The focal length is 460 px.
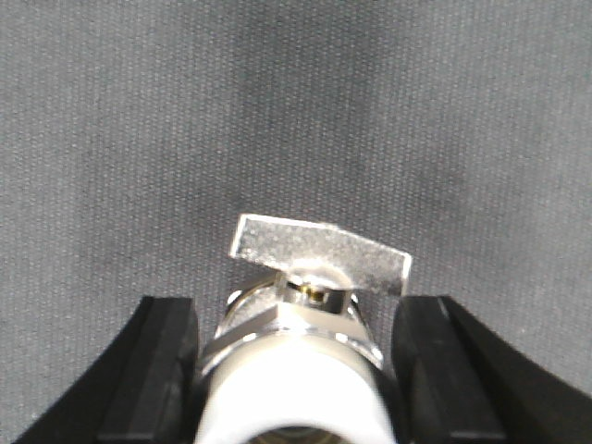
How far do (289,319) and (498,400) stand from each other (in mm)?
41

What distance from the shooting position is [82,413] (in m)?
0.072

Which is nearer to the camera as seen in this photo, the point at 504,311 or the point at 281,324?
the point at 281,324

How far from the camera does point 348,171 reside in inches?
6.29

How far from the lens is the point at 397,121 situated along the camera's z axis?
0.520 ft

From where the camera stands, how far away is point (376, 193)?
160mm

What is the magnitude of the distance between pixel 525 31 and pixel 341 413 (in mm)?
139

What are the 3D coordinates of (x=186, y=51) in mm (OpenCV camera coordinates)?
(-38, -54, 159)

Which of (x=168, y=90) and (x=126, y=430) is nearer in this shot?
(x=126, y=430)

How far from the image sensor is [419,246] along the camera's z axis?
0.530 ft

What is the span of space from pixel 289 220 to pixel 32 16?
0.124 m

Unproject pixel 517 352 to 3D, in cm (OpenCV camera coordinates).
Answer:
(4.0, 2.6, 8.4)

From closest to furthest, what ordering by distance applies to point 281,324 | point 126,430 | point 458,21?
point 126,430, point 281,324, point 458,21

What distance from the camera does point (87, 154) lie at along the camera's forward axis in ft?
0.536

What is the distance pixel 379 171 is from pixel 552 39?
2.82 inches

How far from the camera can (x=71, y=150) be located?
0.536 ft

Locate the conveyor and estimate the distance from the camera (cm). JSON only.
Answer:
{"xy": [297, 92], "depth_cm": 15.9}

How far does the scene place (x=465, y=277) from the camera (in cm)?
16.2
